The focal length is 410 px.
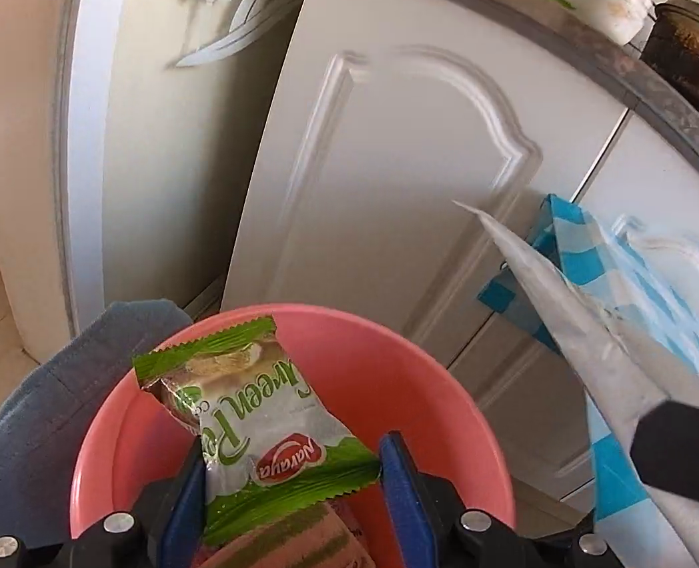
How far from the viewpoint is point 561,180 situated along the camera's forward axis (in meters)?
0.442

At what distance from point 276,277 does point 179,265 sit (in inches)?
7.23

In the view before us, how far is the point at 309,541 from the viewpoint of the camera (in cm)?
22.2

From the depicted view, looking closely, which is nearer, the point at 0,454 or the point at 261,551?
the point at 0,454

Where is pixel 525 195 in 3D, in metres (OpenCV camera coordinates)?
(0.219, -0.115, 0.468)

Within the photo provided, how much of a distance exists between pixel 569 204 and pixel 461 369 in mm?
315

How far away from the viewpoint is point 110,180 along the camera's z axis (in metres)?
0.415

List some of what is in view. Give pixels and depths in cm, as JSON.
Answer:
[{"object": "pink bin", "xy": [471, 439], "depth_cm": 22.8}, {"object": "green snack wrapper", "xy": [258, 432], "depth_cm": 10.4}]

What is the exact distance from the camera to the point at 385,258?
57.9 cm

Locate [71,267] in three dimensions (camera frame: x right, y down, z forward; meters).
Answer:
(-0.301, -0.028, 0.375)

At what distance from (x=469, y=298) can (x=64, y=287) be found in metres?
0.528

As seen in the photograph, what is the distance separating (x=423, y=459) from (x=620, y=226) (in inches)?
15.84

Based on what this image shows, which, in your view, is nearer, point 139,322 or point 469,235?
point 139,322

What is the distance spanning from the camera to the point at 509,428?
0.662 metres

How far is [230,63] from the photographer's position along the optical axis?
0.504 m

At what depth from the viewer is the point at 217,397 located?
0.359ft

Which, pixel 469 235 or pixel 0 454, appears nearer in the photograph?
pixel 0 454

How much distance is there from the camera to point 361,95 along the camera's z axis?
0.472 m
